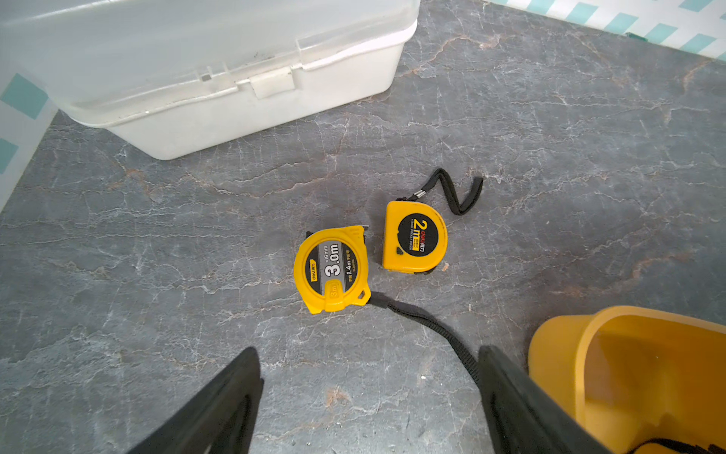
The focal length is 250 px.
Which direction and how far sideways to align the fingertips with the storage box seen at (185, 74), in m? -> 0.120 m left
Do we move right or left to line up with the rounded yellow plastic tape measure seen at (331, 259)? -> Left
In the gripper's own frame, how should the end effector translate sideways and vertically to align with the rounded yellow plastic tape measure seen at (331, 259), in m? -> 0.027 m left; 0.026 m down
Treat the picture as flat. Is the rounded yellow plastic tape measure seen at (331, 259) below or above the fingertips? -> Above
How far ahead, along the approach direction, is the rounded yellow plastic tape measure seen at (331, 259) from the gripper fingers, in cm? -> 10.0 cm
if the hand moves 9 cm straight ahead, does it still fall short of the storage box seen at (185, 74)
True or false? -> True
